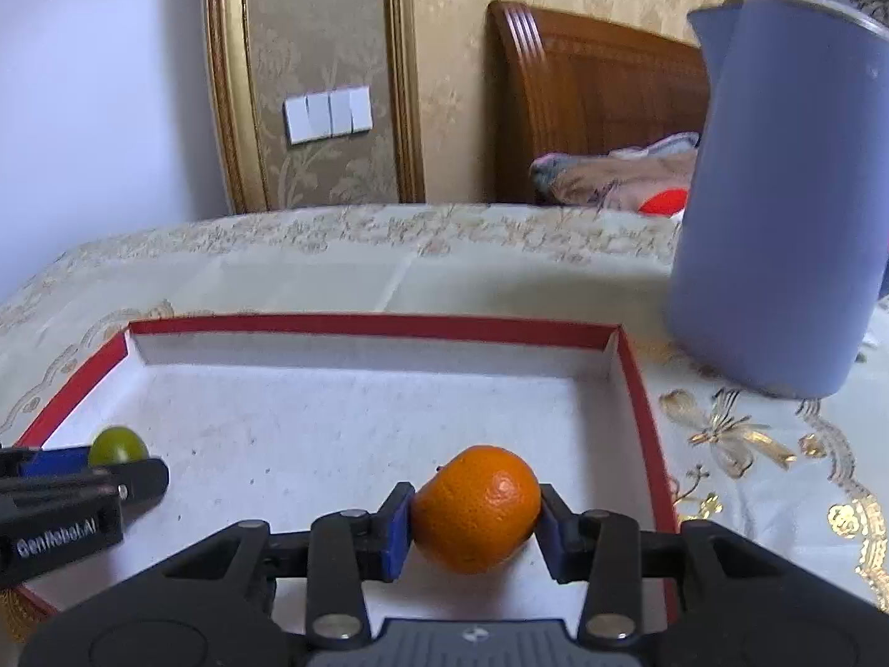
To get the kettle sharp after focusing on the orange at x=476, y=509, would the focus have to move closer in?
no
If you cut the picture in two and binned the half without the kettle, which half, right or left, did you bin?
left
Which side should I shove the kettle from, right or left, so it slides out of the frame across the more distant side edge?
right
